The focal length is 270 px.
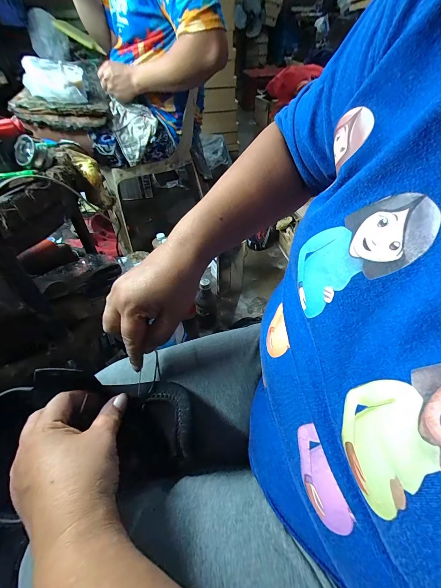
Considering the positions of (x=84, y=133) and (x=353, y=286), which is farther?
(x=84, y=133)

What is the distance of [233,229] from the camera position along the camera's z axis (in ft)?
0.92

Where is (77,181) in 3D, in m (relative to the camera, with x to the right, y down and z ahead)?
(-0.253, -0.201, 0.472)

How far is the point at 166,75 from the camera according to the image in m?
0.70

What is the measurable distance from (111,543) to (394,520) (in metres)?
0.15

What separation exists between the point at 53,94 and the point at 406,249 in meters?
0.95

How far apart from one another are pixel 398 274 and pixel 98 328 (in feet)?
1.79

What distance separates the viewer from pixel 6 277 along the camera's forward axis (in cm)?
38.8

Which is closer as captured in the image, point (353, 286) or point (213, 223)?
point (353, 286)

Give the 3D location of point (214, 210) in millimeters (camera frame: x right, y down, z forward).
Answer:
(-6, -85, 270)

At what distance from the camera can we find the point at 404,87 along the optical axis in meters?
0.15

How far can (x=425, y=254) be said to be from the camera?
0.429 feet

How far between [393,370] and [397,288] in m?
0.04

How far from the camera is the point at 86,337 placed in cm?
53.6

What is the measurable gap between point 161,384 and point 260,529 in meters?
0.15

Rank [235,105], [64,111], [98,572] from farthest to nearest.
[235,105], [64,111], [98,572]

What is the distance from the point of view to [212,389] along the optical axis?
0.971 feet

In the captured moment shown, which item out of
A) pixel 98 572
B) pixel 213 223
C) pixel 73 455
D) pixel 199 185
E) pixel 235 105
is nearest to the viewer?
pixel 98 572

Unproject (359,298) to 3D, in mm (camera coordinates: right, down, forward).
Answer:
(77, 2, 147)

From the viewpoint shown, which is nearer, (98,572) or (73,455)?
(98,572)

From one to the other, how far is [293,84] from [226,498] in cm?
115.3

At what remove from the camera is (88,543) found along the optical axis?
0.497ft

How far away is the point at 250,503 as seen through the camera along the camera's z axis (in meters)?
0.23
